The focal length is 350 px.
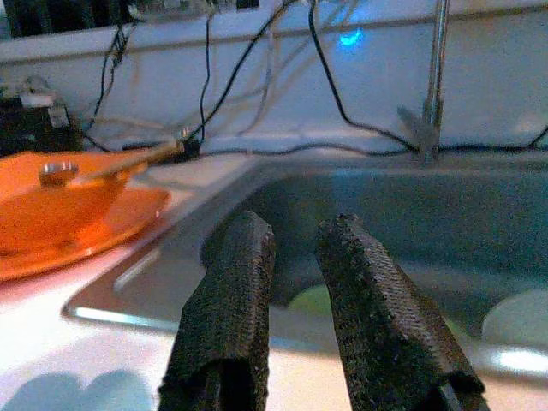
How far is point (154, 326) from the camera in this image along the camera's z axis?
18.8 cm

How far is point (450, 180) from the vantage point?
462 millimetres

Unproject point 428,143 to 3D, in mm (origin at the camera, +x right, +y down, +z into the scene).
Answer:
(215, -77, 463)

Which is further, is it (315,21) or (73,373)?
(315,21)

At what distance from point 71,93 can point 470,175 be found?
2.427 ft

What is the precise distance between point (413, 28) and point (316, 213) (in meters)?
0.302

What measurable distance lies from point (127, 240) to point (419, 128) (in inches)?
15.20

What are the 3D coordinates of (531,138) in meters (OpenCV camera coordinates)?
(0.388, -0.092, 0.502)

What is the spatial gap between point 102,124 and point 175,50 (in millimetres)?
226

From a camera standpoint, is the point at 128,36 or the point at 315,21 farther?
the point at 128,36

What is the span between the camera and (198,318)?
6.5cm

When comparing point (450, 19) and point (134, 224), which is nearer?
point (134, 224)

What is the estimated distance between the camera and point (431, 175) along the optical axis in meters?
0.469

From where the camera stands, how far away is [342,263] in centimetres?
8.3

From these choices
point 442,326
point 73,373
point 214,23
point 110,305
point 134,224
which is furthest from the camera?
point 214,23

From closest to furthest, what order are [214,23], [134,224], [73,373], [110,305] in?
[73,373], [110,305], [134,224], [214,23]

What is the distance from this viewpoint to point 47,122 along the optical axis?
0.639m

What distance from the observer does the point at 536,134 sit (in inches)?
19.65

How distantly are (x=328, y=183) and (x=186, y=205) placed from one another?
0.214 m

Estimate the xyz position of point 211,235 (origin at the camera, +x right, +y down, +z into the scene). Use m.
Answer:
(-0.054, 0.032, 0.317)

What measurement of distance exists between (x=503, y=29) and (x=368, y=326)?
0.563m

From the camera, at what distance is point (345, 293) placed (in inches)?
3.15

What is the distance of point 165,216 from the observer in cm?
35.1
